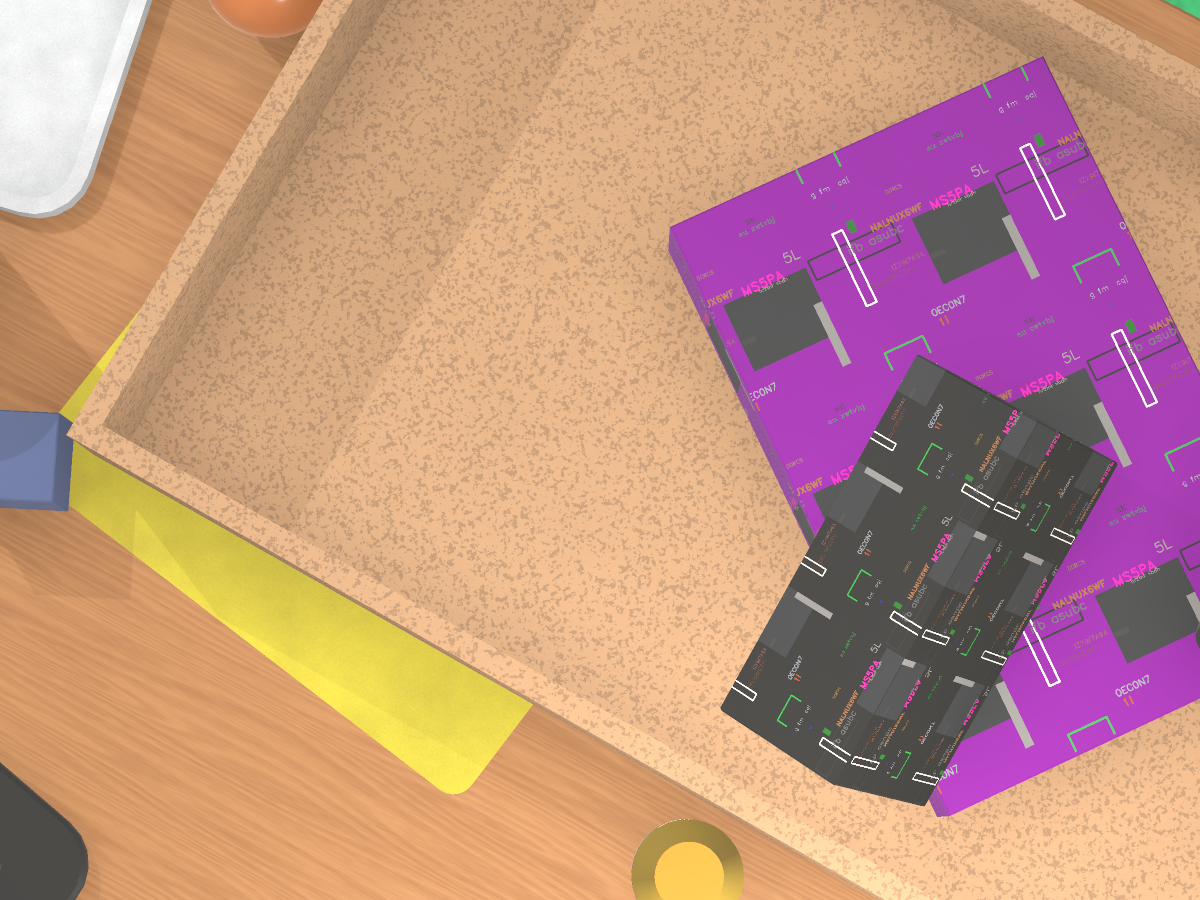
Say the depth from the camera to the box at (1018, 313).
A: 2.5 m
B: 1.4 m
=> B
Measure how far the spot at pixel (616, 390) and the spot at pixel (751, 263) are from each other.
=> 0.1 m
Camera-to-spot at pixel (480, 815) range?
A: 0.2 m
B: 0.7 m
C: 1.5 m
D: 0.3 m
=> C
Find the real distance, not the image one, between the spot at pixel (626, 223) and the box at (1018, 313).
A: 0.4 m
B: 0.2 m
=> B
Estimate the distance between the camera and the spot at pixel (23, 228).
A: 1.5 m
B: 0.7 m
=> A
